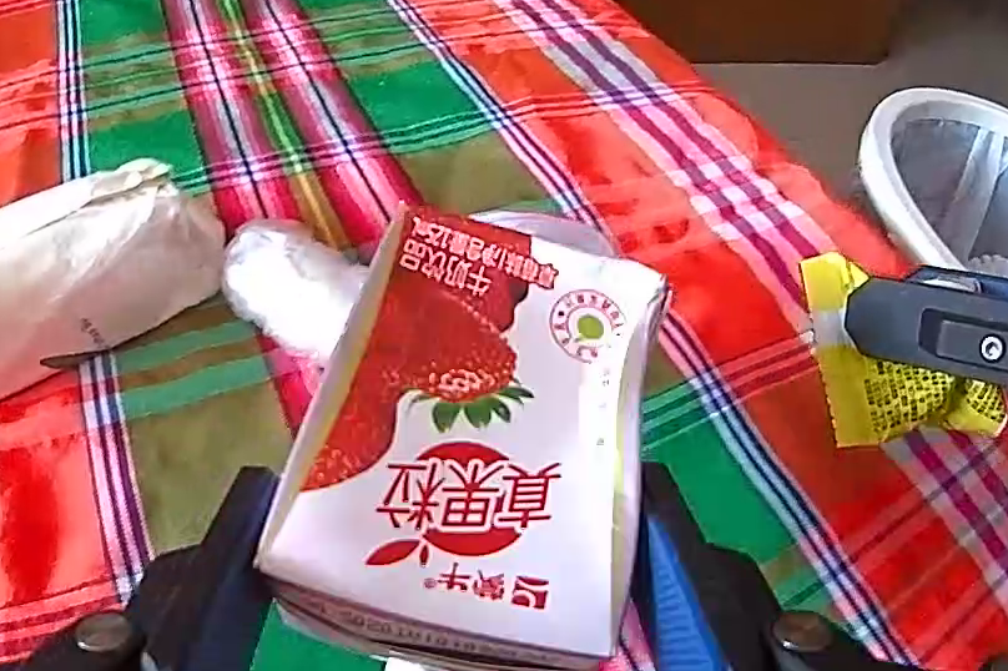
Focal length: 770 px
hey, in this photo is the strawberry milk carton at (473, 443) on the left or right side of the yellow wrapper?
left
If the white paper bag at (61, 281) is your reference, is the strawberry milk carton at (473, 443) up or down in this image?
down
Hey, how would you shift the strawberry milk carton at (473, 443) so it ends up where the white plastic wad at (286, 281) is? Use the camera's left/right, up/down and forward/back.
left 1.8 in, then up 0.9 in, then forward 3.4 in
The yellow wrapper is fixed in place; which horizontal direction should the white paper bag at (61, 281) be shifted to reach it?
right
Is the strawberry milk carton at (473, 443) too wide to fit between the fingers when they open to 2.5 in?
nope
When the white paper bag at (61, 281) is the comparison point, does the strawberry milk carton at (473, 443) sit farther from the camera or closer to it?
closer
